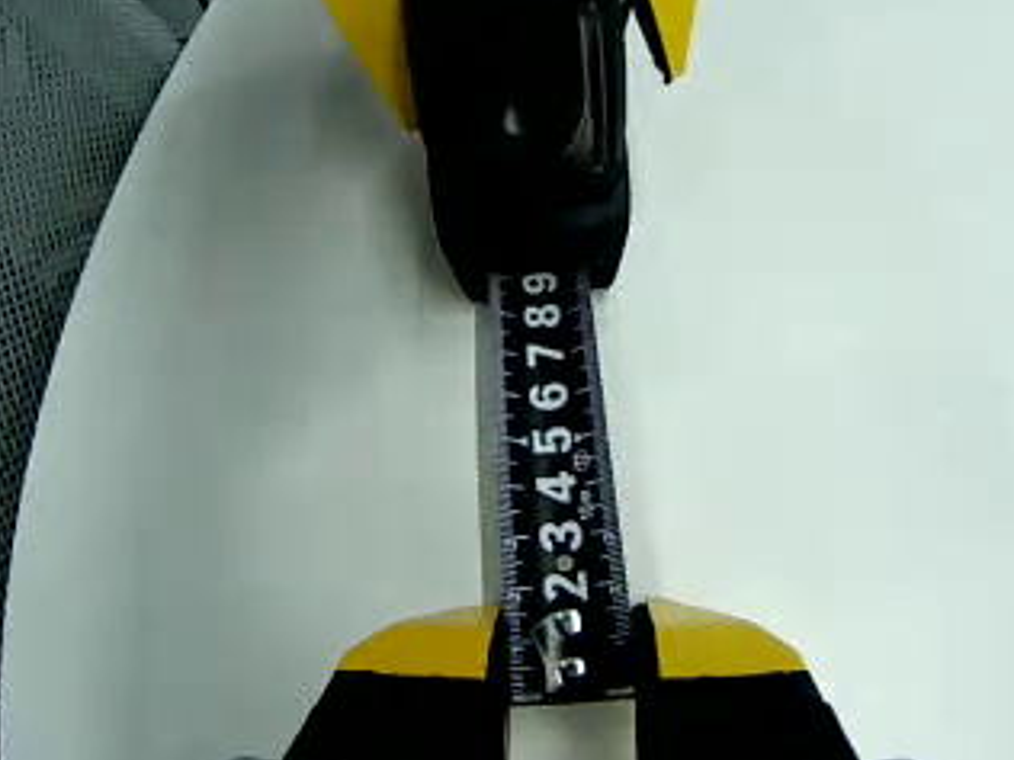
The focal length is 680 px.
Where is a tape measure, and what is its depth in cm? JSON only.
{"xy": [566, 601], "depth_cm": 11.5}
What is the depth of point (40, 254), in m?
0.191
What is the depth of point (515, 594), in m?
0.116
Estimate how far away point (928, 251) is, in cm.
17.1
